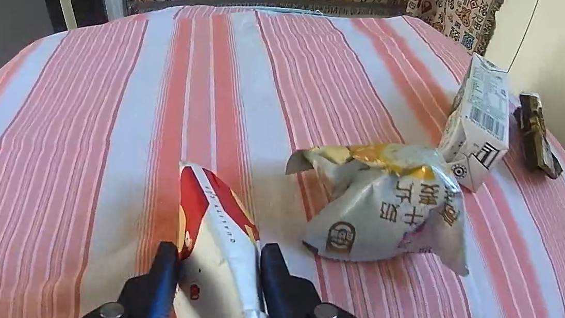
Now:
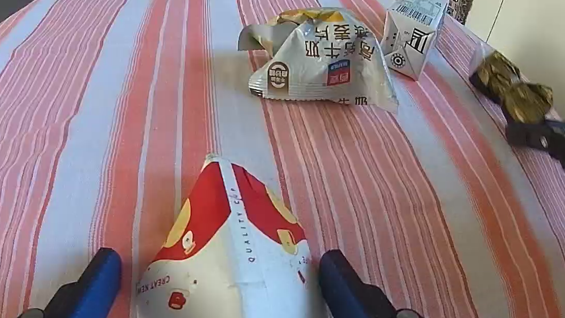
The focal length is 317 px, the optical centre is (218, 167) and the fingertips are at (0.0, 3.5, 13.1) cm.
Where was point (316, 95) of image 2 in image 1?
[381, 256]
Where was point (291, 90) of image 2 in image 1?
[354, 252]
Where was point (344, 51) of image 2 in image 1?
[425, 216]
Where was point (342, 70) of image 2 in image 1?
[416, 231]
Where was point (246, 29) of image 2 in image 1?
[297, 148]
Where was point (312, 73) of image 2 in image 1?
[384, 239]
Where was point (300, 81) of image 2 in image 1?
[368, 246]
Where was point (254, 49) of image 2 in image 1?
[304, 170]
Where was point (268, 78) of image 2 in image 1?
[328, 238]
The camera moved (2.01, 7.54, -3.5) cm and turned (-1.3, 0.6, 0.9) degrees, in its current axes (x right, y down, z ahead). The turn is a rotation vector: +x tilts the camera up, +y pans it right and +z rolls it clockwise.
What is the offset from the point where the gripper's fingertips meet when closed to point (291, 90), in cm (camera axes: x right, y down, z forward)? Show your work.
Match in image 1: (354, 252)
Lens distortion: significant, but it mostly cancels in the depth
With the camera's turn undone = (354, 252) rotated by (1.3, -0.6, -0.9) degrees = (351, 242)
Shift in y = 242 - 90 = 152 px
Pixels from centre = 242 - 167 = 75 px
Depth = (focal length * move down - pixels from centre * move ahead) / shift = (317 * 7.54 - 75 * (-3.5)) / 152 = (2390.18 - (-262.5)) / 152 = 2652.68 / 152 = 17.5 cm
Right of the camera ~ 4.2 cm
Down from the camera ~ -4.4 cm
Offset = (right, down, depth) - fingertips = (4.2, -4.4, 17.5) - (0.0, 3.5, 13.1) = (4.2, -7.9, 4.4) cm
Would the fingertips close on that exact spot? no
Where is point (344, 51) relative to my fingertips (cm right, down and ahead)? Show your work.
Match in image 1: (425, 216)
Lens distortion: too large to triangulate
Estimated depth ~ 14.6 cm
Right of the camera ~ 6.5 cm
Down from the camera ~ -5.9 cm
Offset = (right, down, depth) - fingertips = (6.5, -5.9, 14.6) - (0.0, 3.5, 13.1) = (6.5, -9.4, 1.5) cm
Would the fingertips close on that exact spot? no
